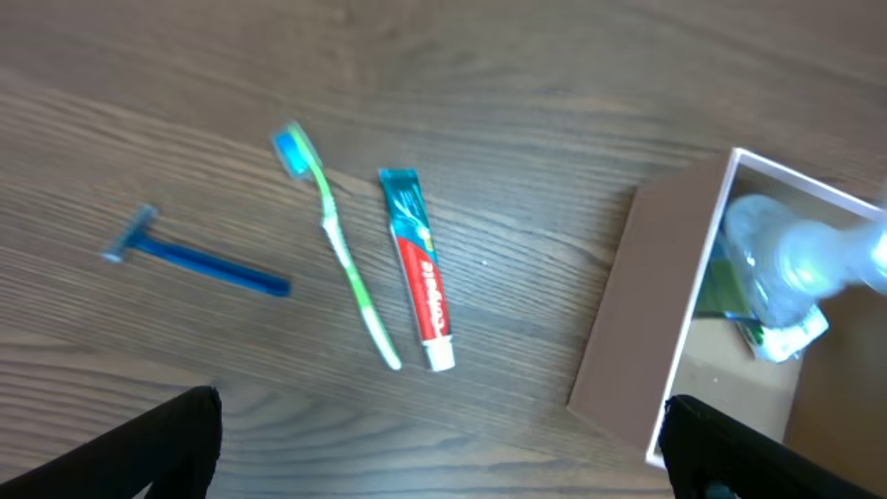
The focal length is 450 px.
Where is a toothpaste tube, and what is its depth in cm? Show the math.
Pixel: (410, 230)
Edge pixels: (396, 169), (444, 368)
Size in pixels = √((444 - 396)² + (368 - 169)²) = 205 px
Physical size ≈ 14.4 cm
Depth = focal length · physical size / size in pixels = 450 · 14.4 / 205 = 31.6 cm
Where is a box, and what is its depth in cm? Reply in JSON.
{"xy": [811, 401], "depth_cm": 34.7}
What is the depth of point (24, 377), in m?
0.286
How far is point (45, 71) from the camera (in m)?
0.303
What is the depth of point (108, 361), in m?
0.294
